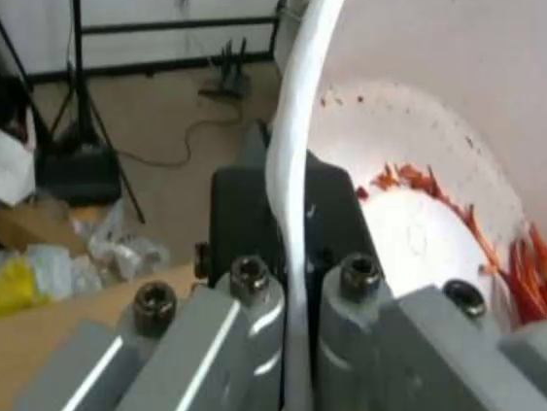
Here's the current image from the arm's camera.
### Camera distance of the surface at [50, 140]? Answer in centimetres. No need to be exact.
219 cm

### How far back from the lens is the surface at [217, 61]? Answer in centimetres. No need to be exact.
321 cm

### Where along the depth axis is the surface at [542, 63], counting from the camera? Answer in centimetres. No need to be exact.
23 cm

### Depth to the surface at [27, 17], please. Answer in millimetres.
2501 mm

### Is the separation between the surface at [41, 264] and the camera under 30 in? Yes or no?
no

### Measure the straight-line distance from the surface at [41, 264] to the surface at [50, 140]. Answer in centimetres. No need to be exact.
82 cm

